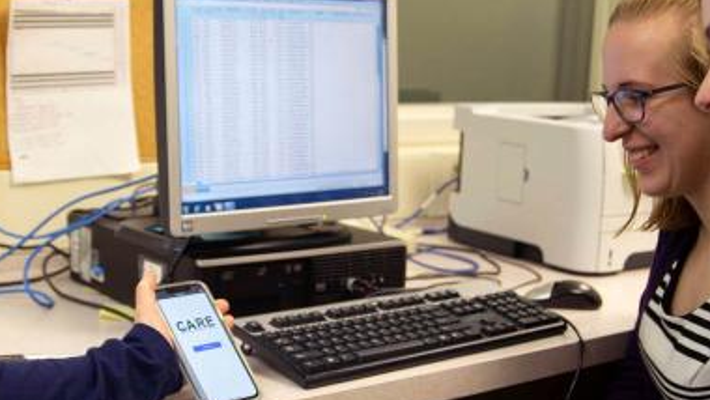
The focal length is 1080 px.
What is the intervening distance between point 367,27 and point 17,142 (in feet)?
1.99

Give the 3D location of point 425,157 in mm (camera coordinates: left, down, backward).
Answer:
(-141, -85, -2195)

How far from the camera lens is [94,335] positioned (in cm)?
134

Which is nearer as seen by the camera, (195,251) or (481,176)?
(195,251)

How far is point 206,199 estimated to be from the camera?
1422 millimetres

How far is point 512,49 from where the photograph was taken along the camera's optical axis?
9.44ft

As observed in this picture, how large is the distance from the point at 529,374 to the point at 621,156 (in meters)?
0.52

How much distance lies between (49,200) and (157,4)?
56cm

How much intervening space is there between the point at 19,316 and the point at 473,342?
0.59 metres

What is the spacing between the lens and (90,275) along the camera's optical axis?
1564 millimetres

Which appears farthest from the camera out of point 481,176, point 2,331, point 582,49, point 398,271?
point 582,49

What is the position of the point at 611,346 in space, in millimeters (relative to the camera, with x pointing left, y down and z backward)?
(-348, 199, -1476)

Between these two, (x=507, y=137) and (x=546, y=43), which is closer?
(x=507, y=137)

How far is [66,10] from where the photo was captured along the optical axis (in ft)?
5.71

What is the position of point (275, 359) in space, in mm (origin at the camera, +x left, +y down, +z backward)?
(91, 183, -1235)

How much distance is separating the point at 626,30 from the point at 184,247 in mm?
627

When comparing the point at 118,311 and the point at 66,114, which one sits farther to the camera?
the point at 66,114

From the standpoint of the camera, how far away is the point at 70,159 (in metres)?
1.78

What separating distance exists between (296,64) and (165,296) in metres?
0.43

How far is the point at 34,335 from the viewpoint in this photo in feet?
4.37

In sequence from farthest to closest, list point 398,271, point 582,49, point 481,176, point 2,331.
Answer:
point 582,49 > point 481,176 > point 398,271 > point 2,331

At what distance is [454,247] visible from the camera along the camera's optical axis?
6.44 feet

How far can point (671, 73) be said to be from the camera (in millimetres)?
1328
